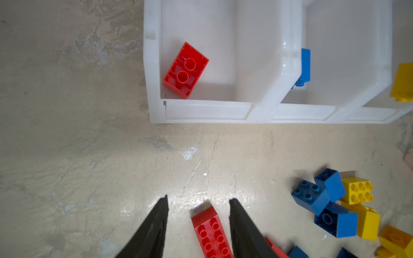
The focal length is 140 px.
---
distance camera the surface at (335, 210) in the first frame 21.1cm
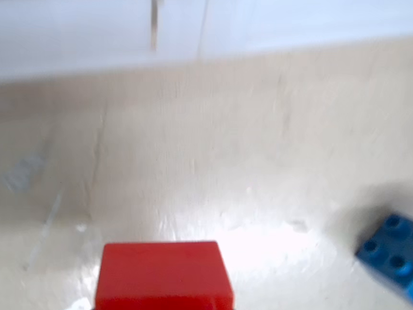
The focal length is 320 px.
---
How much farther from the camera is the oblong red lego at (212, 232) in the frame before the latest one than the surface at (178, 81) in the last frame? 2.9cm
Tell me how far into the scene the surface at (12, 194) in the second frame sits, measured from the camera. 13.1cm
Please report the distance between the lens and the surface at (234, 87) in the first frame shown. 19.2cm
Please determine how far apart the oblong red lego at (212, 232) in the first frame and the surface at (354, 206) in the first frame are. 24.2cm
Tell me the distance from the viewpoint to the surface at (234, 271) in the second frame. 16.5cm
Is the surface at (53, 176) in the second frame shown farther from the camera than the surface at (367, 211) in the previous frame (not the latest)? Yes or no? no
